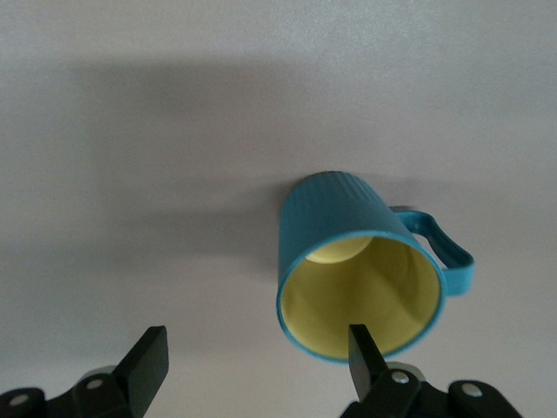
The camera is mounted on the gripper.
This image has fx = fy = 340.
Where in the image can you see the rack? Can't see any rack.
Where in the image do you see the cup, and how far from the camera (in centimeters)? x=348, y=262, 25.2 centimetres
